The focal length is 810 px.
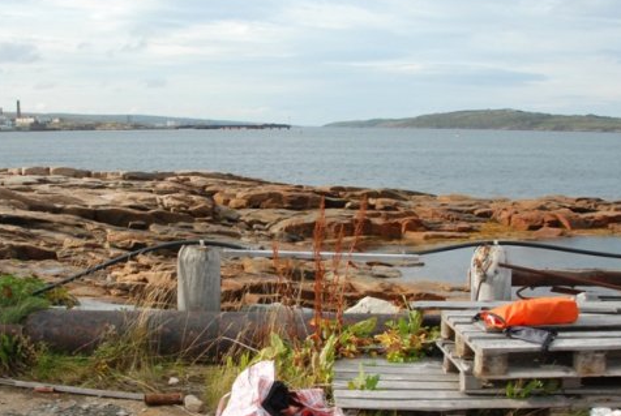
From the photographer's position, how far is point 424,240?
24676mm

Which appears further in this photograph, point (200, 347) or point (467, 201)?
point (467, 201)

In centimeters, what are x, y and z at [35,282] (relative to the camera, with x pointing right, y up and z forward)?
(-299, -81, 867)

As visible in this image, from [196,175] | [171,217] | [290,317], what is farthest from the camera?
[196,175]

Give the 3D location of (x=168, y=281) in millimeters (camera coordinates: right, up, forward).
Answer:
(-2380, -1229, 13446)

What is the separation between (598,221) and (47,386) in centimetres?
2490

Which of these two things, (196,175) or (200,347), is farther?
(196,175)

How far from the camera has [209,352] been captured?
7.68m

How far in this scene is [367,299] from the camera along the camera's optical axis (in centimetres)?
1069

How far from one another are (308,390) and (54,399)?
2348 mm

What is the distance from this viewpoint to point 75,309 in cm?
825

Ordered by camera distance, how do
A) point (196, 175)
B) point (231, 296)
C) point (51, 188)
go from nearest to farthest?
point (231, 296)
point (51, 188)
point (196, 175)

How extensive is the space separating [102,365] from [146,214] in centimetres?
1759

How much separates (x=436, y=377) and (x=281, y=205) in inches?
904

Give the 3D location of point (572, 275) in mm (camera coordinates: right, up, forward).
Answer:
(2709, -708, 8441)

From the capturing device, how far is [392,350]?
720 cm

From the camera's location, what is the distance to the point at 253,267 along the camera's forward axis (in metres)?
17.2

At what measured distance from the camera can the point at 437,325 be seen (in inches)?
304

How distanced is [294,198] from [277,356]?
75.2 feet

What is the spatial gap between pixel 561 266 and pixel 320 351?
15.9 metres

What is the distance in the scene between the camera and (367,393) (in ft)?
20.8

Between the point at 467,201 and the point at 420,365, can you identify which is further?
the point at 467,201

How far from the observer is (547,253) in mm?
24201
